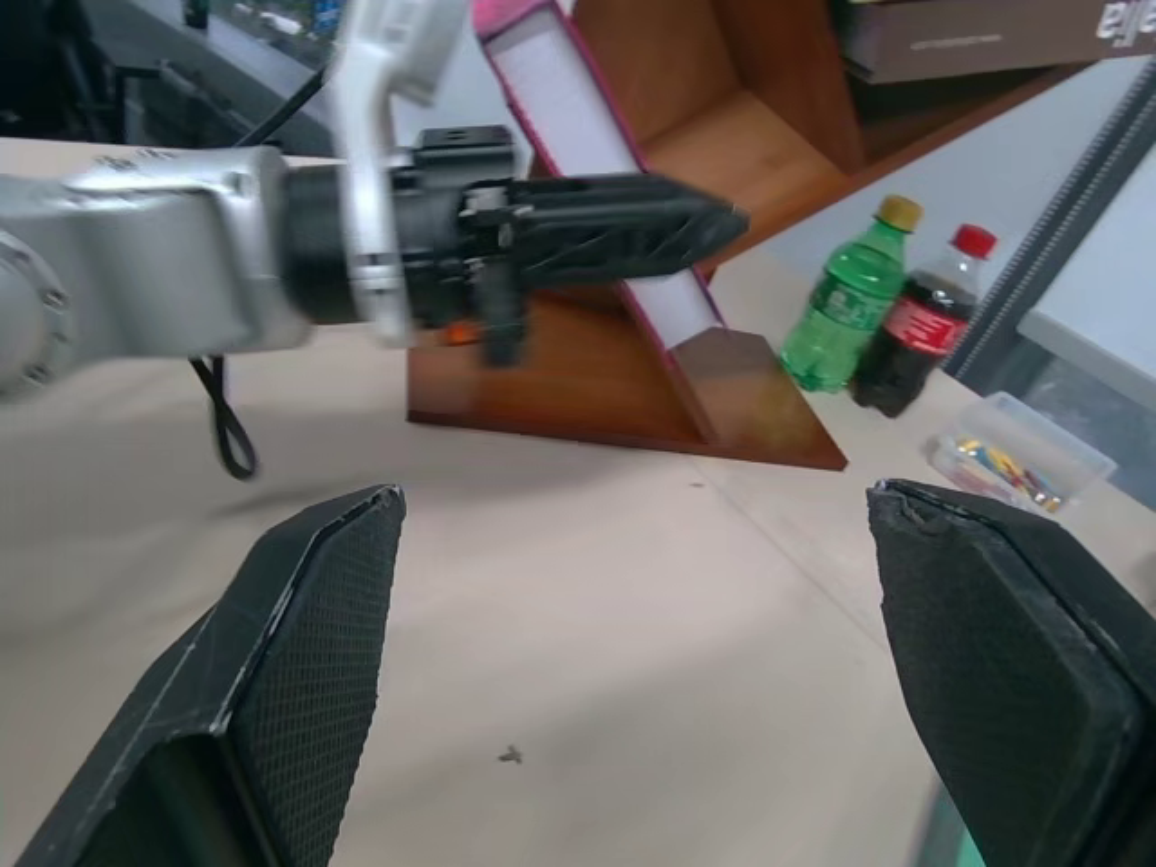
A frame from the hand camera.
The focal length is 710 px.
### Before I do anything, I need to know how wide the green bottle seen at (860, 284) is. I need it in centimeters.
roughly 5.4 cm

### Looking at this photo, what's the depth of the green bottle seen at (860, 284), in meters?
roughly 0.513 m

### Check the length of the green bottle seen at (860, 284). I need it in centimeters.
roughly 15.4 cm

